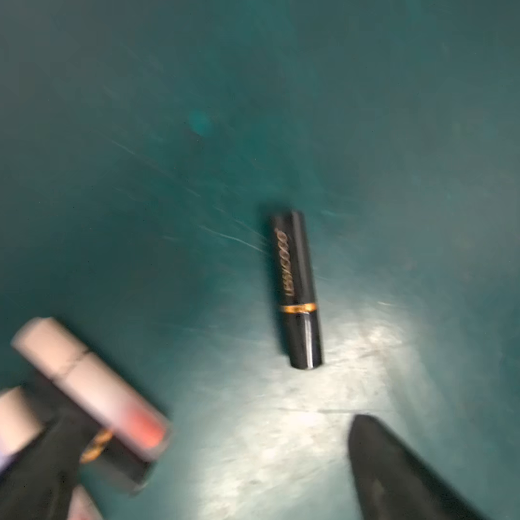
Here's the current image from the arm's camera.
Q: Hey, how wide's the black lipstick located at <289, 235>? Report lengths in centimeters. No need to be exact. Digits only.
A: 2
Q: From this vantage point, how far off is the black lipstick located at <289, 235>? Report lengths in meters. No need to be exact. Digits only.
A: 0.18
